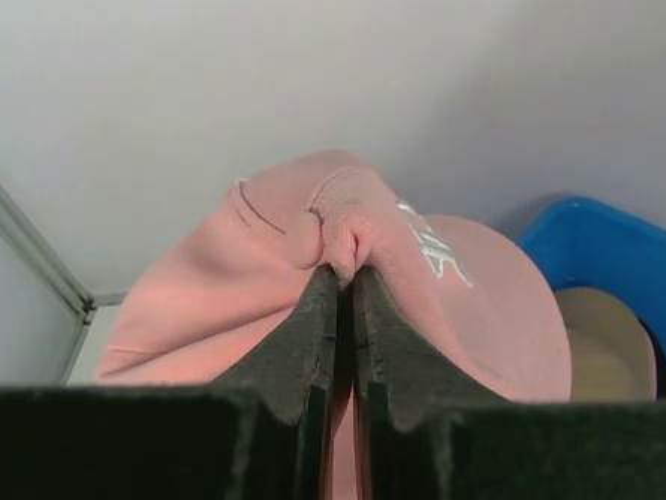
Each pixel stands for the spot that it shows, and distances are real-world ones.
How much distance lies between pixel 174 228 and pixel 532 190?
525 mm

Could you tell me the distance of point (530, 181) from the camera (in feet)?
2.575

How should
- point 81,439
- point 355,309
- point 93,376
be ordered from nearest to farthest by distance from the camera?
point 81,439
point 355,309
point 93,376

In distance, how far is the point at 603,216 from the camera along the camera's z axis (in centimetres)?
71.2

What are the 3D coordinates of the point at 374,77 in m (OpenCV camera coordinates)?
(0.050, -0.205, 0.679)

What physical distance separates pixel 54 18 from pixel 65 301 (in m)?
0.514

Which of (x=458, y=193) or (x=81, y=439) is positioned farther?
(x=458, y=193)

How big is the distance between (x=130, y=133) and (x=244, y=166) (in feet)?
0.500

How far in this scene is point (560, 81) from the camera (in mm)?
669

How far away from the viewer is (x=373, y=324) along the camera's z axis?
10.3cm

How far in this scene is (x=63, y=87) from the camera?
714mm

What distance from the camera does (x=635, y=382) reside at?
56.4 centimetres

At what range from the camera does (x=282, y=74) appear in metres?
0.682

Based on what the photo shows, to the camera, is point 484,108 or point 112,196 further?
point 112,196

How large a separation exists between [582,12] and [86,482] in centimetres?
69.4

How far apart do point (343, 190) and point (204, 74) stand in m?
0.581

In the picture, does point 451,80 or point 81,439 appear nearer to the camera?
point 81,439

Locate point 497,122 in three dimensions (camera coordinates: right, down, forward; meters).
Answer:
(0.206, -0.160, 0.717)

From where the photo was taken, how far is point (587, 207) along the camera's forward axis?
0.722 meters

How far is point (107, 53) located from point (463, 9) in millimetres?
411

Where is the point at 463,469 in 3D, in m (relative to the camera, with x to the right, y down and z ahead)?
(0.007, 0.012, 0.032)

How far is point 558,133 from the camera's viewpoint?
0.725 m

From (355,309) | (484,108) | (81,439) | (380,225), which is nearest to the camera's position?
(81,439)
